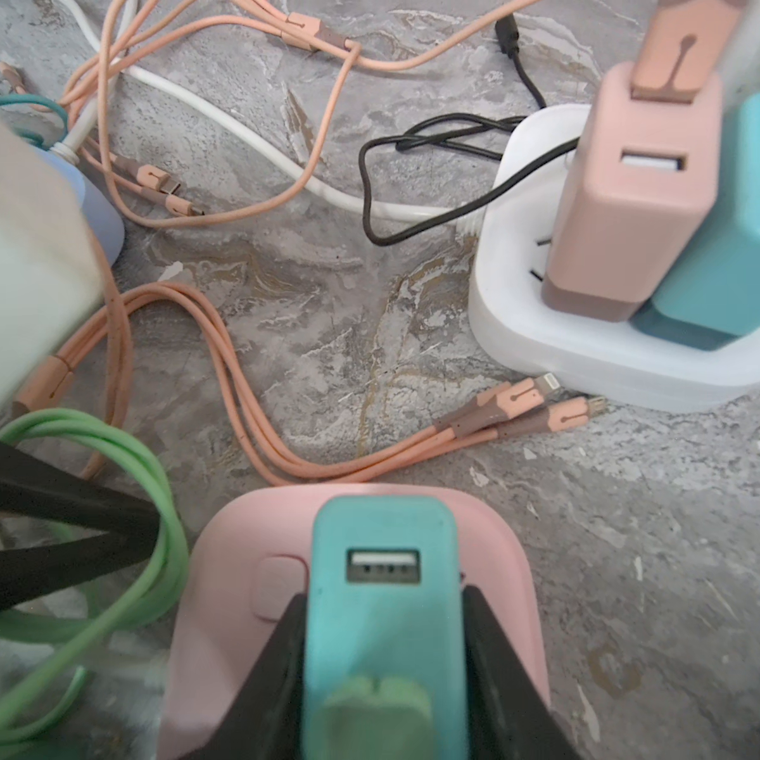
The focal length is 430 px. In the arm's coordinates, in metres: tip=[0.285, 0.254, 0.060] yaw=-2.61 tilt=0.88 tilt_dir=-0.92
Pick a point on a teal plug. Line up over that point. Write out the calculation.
Teal plug: at (381, 526)
Going straight down, the gripper lands at: (368, 614)
Error right in the picture ≈ 0.006 m
Error up in the picture ≈ 0.015 m
Picture right, in the arm's axes = (cos(yaw), sin(yaw)) = (cos(-2.61), sin(-2.61)) = (-0.862, -0.507)
Picture up, in the arm's axes = (-sin(yaw), cos(yaw)) = (0.507, -0.862)
Move = error right × picture right + error up × picture up = 0.006 × (-0.862, -0.507) + 0.015 × (0.507, -0.862) = (0.002, -0.016) m
Target = tip + move = (0.285, 0.254) + (0.002, -0.016) = (0.287, 0.238) m
Length of the move = √(0.002² + (-0.016)²) = 0.016 m
Lined up before the move (within 0.02 m)? 0.016 < 0.02, so yes
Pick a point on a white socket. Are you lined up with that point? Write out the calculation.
White socket: at (631, 375)
Going straight down, the gripper lands at: (368, 614)
Error right in the picture ≈ 0.079 m
Error up in the picture ≈ 0.059 m
Picture right, in the arm's axes = (cos(yaw), sin(yaw)) = (cos(-2.61), sin(-2.61)) = (-0.862, -0.507)
Picture up, in the arm's axes = (-sin(yaw), cos(yaw)) = (0.507, -0.862)
Move = error right × picture right + error up × picture up = 0.079 × (-0.862, -0.507) + 0.059 × (0.507, -0.862) = (-0.038, -0.091) m
Target = tip + move = (0.285, 0.254) + (-0.038, -0.091) = (0.247, 0.163) m
Length of the move = √((-0.038)² + (-0.091)²) = 0.099 m
Lined up (within 0.02 m)? 0.099 ≥ 0.02, so no
